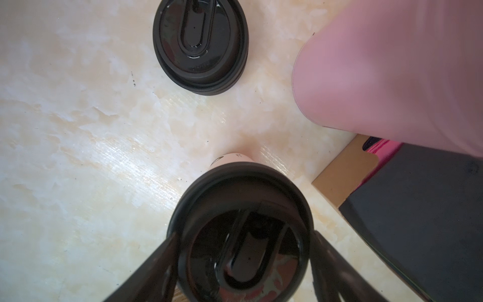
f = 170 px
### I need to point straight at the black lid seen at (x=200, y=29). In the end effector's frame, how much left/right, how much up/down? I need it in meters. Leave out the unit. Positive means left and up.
[0.03, 0.10]

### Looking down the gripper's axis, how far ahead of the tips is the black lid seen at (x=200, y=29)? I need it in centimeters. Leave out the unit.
10

